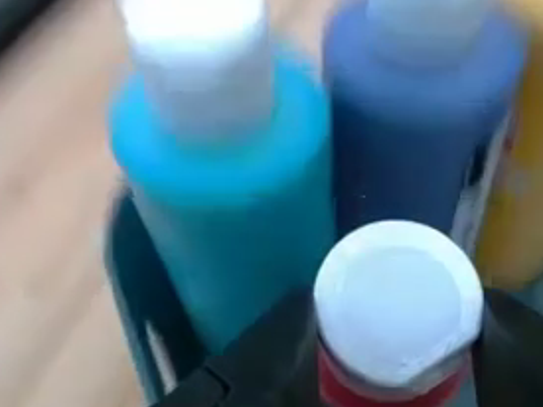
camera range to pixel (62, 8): 15.4 in.
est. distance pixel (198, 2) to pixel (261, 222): 2.0 in.
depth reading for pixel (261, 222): 5.9 in.
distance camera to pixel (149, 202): 5.9 in.
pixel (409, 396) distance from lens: 3.8 in.
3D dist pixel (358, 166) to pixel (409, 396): 3.0 in.
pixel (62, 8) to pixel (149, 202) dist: 11.1 in.
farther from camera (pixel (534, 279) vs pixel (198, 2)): Pixel (534, 279).
